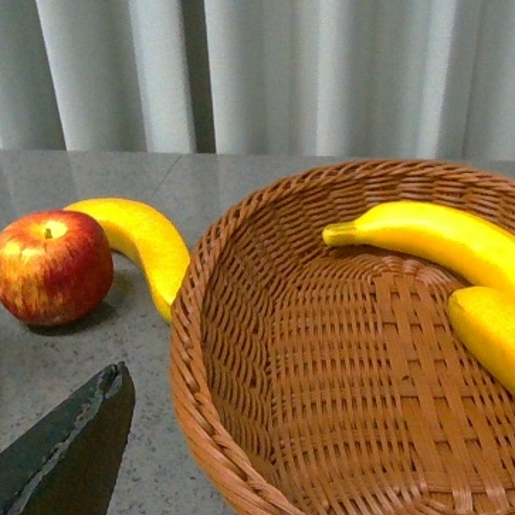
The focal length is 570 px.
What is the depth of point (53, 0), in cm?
56.7
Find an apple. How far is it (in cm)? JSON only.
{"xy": [53, 254], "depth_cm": 33.8}
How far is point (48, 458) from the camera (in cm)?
7.5
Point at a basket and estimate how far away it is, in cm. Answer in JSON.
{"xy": [336, 412], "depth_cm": 28.8}
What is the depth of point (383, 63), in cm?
61.9
